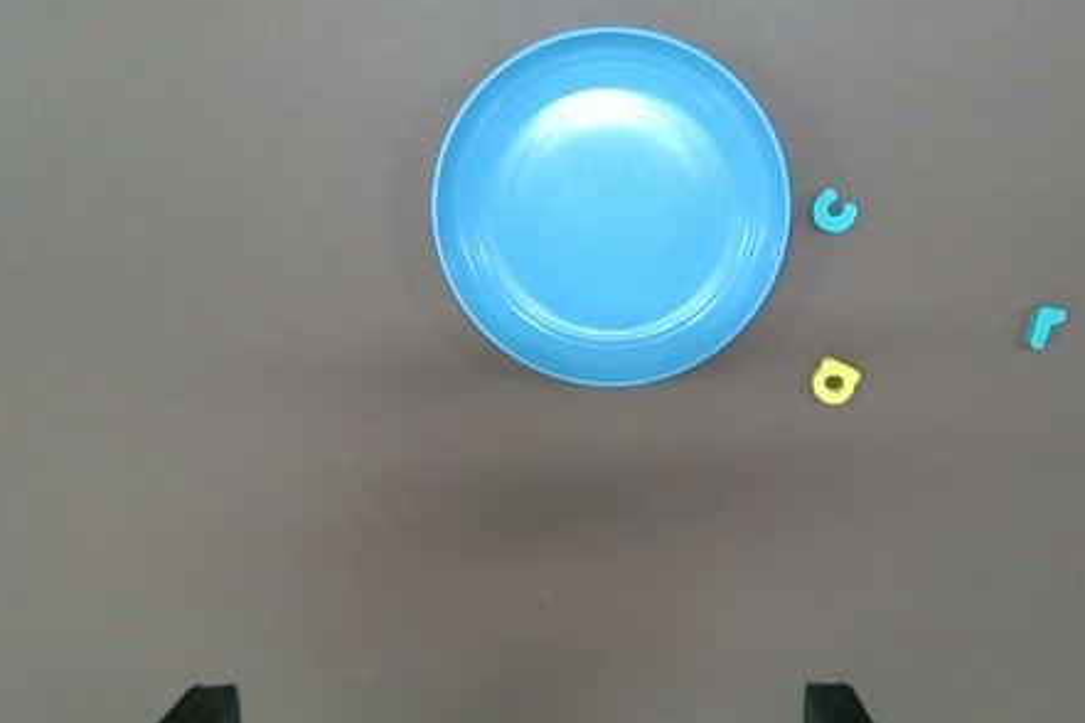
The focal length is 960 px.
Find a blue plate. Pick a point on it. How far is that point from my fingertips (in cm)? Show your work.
Where the fingertips would meet: at (526, 705), depth ~ 16.4 cm
Blue plate: at (611, 207), depth ~ 54.8 cm
Forward = object depth - fingertip depth = 54.8 - 16.4 = 38.4 cm
Right of the fingertips ~ 2.5 cm
Down from the fingertips ~ -14.1 cm
Total distance = sqrt(forward**2 + right**2 + down**2) = sqrt(38.4**2 + 2.5**2 + (-14.1)**2) = 41.0 cm
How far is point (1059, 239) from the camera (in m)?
0.55
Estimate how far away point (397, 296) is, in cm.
56.7
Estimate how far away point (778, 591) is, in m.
0.60
